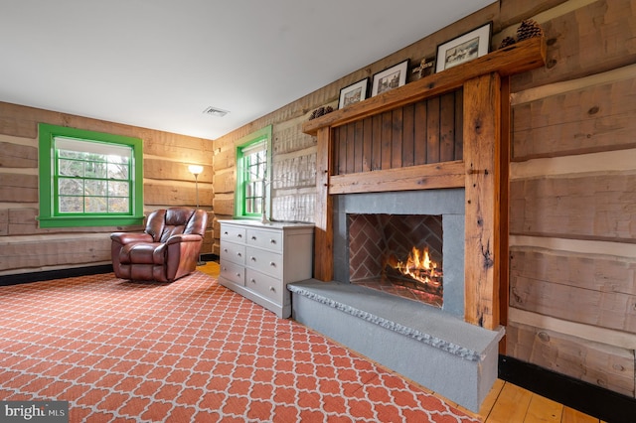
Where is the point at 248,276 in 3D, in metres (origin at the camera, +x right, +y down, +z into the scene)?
(-0.79, 0.75, 3.22)

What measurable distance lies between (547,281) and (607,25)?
142 centimetres

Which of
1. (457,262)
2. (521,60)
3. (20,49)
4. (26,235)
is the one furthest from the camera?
(26,235)

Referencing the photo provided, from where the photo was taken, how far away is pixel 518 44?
61.8 inches

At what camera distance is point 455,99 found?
194 centimetres

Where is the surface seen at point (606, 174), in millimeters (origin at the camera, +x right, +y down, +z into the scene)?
(1515, -196, 1469)

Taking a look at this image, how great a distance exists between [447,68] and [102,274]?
17.4 feet

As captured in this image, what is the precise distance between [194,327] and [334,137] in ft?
7.24

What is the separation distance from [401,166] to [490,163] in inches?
25.2

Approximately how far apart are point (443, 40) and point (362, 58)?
2.35ft

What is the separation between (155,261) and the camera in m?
3.74

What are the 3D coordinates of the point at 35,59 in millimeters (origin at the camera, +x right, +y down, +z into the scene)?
(-2700, -1457, 2672)

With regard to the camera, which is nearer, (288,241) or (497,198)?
(497,198)

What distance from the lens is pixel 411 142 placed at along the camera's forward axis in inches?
85.4

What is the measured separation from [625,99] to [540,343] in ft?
4.58

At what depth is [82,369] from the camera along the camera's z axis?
181 cm

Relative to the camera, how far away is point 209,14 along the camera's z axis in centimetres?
203

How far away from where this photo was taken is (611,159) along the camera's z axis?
146 cm

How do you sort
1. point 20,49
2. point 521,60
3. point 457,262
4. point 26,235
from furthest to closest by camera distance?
point 26,235 → point 20,49 → point 457,262 → point 521,60

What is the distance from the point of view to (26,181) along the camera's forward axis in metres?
3.90

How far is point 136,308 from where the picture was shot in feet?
9.56

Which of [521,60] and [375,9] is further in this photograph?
[375,9]
